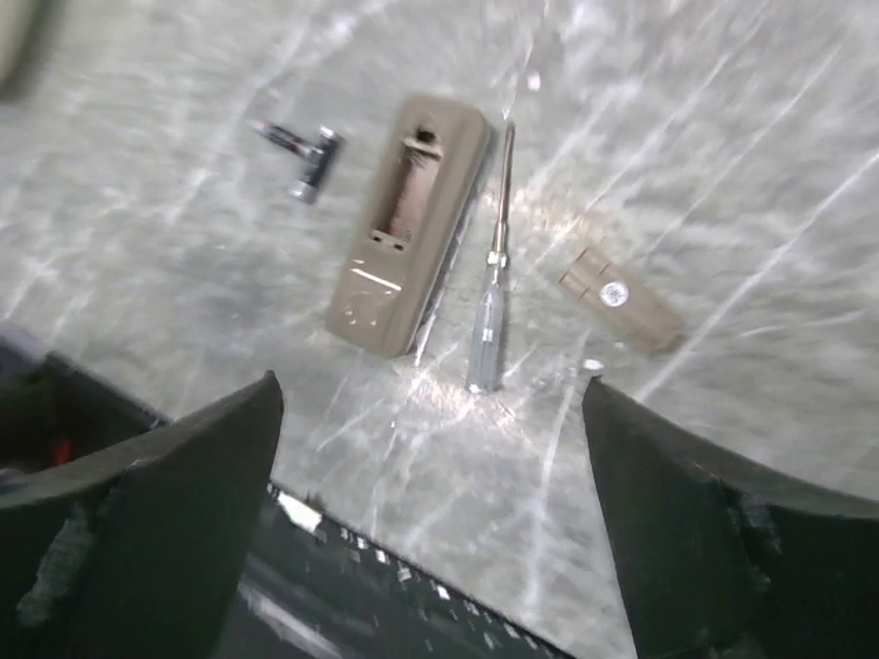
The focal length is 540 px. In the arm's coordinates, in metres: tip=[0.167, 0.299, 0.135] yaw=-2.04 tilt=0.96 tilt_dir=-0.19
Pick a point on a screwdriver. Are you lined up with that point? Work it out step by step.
Screwdriver: pixel (484, 378)
Where the gripper would land if lowered straight down: (536, 370)
Gap right in the image ≈ -0.027 m
Gap up in the image ≈ -0.004 m
Image right, in the arm's axes = (cos(yaw), sin(yaw)) = (cos(-2.04), sin(-2.04)) = (-0.452, -0.892)
Image up, in the arm's axes = (-sin(yaw), cos(yaw)) = (0.892, -0.452)
Move = gap right · image right + gap up · image up = -0.027 · (-0.452, -0.892) + (-0.004) · (0.892, -0.452) = (0.009, 0.026) m
New position = tip + move = (0.167, 0.299) + (0.009, 0.026) = (0.176, 0.325) m
Distance to move = √(0.009² + 0.026²) = 0.028 m
Lined up (within 0.02 m)? 0.028 ≥ 0.02, so no
